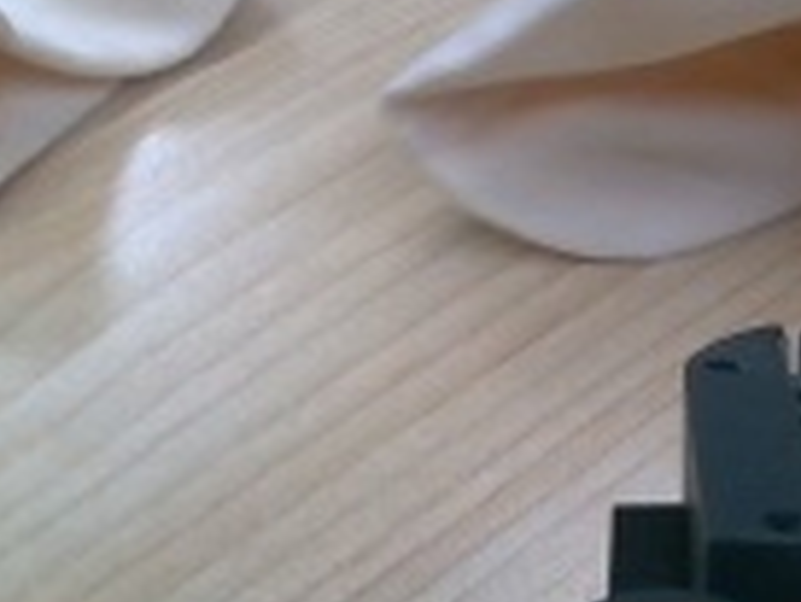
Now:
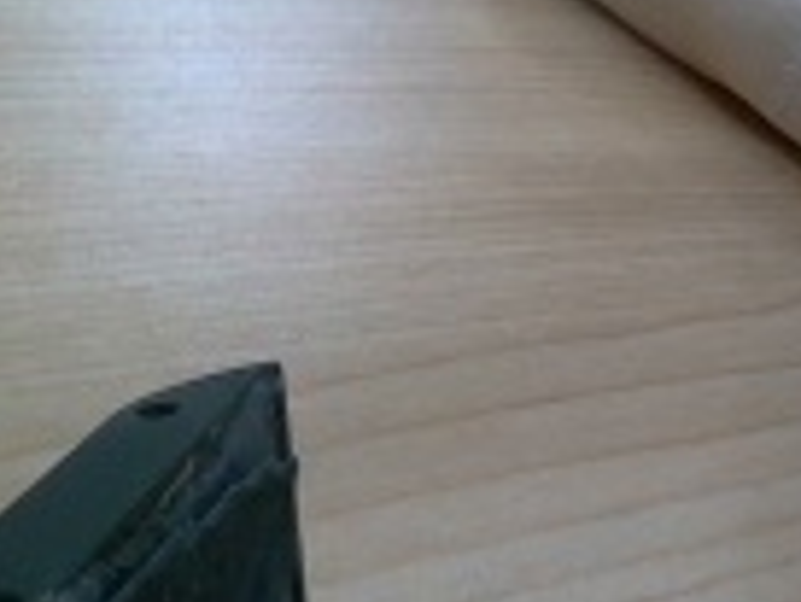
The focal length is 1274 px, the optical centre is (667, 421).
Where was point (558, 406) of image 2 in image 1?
out of view
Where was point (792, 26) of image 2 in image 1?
out of view
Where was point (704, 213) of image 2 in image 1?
out of view
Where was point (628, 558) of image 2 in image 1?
out of view
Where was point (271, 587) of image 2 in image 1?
on the gripper
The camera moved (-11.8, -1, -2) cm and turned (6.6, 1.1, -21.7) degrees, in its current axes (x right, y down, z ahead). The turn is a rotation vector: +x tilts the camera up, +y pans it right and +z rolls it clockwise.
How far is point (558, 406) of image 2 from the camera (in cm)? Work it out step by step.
Same point in image 1: out of view, so can't triangulate
Estimated depth ≈ 15.4 cm
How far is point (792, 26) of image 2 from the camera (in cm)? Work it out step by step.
Same point in image 1: out of view, so can't triangulate
Estimated depth ≈ 19.0 cm
